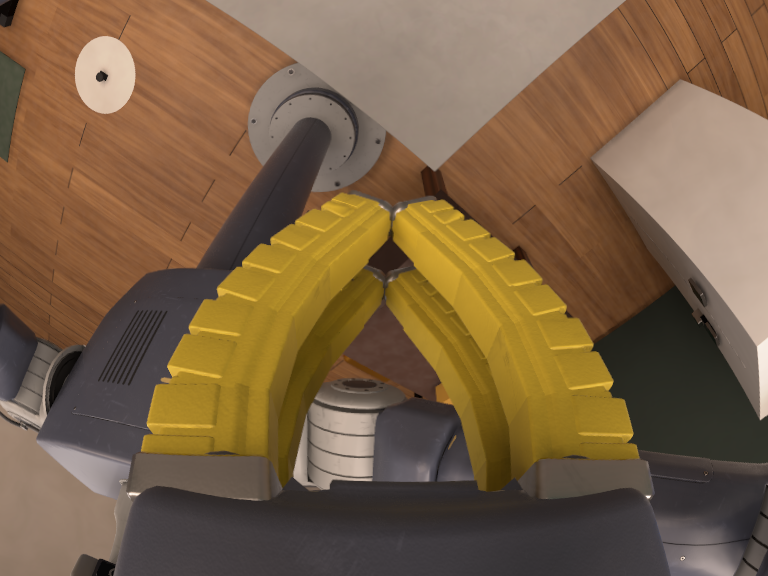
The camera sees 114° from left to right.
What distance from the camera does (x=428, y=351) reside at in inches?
5.13

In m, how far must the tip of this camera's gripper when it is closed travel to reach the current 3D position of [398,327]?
1.147

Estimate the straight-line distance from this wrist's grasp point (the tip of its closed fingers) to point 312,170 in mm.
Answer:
925

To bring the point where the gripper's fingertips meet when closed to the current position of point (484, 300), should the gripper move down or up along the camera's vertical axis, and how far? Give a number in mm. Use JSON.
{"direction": "down", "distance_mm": 18}

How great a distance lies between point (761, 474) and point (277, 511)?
1.026 feet

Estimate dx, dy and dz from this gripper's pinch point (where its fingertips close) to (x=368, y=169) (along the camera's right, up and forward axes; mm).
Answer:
(-63, 453, 1333)

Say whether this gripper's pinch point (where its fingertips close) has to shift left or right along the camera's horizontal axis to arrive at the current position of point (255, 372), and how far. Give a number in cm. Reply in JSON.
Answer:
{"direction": "left", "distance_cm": 2.7}

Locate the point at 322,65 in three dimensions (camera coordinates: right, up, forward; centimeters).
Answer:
(-11.0, 39.8, 60.8)

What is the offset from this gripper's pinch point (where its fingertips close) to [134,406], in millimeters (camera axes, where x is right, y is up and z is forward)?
(-261, -138, 186)

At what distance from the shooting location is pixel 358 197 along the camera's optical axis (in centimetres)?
12.9

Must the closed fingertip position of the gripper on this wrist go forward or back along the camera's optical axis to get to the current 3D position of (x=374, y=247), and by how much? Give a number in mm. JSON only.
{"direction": "back", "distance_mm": 21}

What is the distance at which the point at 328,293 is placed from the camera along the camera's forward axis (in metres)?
0.105

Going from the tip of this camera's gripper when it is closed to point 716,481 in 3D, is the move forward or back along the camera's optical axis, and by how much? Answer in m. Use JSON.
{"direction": "forward", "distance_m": 0.025}

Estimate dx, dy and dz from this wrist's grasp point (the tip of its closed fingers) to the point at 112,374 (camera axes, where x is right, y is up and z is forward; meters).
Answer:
(-0.312, -0.114, 0.214)

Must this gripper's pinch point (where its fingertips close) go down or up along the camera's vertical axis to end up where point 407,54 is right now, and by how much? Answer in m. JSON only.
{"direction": "up", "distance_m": 0.397}

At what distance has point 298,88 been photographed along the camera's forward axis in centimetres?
126.3

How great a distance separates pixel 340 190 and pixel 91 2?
143.0cm

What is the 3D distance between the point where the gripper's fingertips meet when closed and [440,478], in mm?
234

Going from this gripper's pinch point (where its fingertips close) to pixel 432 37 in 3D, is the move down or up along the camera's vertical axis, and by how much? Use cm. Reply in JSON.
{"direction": "up", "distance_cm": 42.2}

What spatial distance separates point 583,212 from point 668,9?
1039 mm
